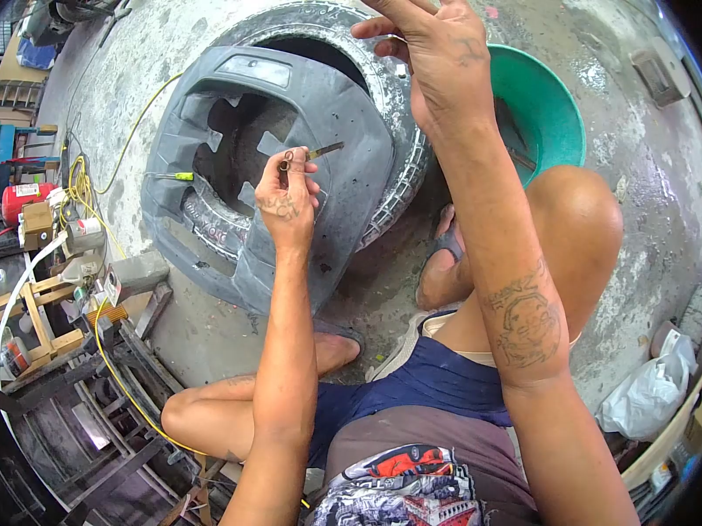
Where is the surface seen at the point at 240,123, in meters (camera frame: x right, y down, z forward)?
(-0.301, -0.390, 0.633)

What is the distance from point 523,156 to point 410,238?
1.104 ft

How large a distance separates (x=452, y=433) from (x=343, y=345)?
1.299 ft

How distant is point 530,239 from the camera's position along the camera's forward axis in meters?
0.16

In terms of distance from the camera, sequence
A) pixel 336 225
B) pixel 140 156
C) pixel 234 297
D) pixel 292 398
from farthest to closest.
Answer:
pixel 140 156 → pixel 234 297 → pixel 336 225 → pixel 292 398

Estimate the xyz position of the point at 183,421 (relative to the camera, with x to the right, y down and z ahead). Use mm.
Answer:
(-294, 288, 350)

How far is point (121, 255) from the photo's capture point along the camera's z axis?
3.005ft

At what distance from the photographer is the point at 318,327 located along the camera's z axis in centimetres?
69.4

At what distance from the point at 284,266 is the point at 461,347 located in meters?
0.25

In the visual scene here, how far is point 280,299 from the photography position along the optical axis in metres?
0.32

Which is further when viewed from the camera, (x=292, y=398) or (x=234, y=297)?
(x=234, y=297)

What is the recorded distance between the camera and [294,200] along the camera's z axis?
1.024ft

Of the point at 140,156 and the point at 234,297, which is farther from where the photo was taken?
the point at 140,156

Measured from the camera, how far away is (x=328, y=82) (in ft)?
1.08

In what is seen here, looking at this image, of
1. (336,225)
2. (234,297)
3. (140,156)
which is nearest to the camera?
(336,225)

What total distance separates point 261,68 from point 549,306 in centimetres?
49.5

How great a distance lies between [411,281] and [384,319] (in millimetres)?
125

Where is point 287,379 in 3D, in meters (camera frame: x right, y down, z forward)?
(-0.077, 0.143, 0.302)

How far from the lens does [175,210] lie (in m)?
0.50

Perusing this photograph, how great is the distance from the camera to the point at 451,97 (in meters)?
0.13

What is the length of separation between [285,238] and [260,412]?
0.23m

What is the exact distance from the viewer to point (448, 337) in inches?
14.13

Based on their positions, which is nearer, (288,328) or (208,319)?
(288,328)
